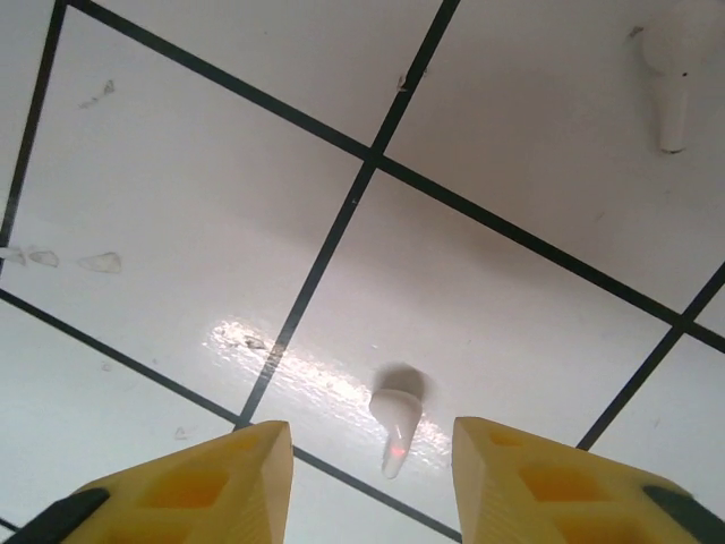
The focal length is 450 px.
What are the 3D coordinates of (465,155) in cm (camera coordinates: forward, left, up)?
(12.2, -2.8, 3.3)

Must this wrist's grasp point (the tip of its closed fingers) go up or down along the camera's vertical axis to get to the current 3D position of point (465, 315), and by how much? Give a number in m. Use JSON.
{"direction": "up", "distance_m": 0.023}

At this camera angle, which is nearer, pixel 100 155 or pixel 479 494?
pixel 479 494

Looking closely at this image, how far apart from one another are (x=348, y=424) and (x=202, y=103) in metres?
0.110

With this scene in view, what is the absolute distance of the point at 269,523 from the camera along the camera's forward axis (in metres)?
0.074

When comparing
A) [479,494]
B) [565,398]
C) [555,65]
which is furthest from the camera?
[565,398]

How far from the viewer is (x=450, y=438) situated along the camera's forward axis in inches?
5.72

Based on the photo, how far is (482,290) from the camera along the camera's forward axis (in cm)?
13.1

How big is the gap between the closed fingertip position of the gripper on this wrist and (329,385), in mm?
55

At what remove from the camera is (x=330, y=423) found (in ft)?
0.493

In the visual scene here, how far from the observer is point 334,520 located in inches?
6.32

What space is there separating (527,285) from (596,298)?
0.020 m

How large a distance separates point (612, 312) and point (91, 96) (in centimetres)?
16.6

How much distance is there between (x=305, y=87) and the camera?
0.123m

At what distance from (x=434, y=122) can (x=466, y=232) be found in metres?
0.032

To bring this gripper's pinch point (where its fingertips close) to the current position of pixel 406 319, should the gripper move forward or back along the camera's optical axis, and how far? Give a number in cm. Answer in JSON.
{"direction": "forward", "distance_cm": 4.4}

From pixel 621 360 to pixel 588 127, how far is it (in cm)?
6.8

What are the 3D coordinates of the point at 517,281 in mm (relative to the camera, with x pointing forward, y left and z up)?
(129, -45, -1)

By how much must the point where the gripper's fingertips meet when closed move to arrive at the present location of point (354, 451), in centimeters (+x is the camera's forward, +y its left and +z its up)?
(5.9, 0.5, -2.5)

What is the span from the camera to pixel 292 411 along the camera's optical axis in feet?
0.495

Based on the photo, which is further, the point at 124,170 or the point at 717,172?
the point at 124,170

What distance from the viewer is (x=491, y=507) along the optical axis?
0.219 ft

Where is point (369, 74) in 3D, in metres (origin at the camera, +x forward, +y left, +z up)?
(0.120, -0.002, 0.055)

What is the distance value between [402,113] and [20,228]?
13.0 centimetres

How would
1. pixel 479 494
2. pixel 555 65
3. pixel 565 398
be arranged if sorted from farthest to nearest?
pixel 565 398 > pixel 555 65 > pixel 479 494

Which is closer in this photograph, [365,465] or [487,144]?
[487,144]

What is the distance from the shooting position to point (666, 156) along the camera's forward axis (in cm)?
11.5
